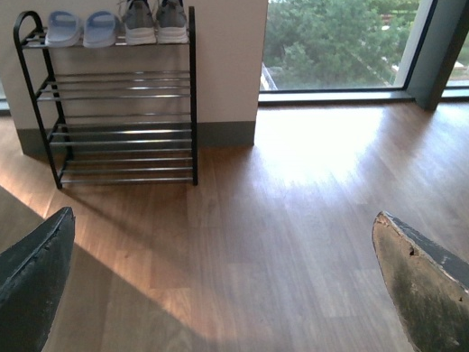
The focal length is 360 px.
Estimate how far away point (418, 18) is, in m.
1.630
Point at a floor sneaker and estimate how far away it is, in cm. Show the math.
Position in the image: (171, 18)
Endpoints: (156, 18), (185, 14)
Size in the image = √((185 − 156)² + (18 − 14)²) = 29 px
Real size ≈ 9.2 cm
Depth = focal length × real size ÷ size in the image = 360 × 9.2 ÷ 29 = 114.2 cm
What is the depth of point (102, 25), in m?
1.119
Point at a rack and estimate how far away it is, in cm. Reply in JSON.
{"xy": [143, 143], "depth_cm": 144.7}
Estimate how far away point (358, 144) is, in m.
1.477
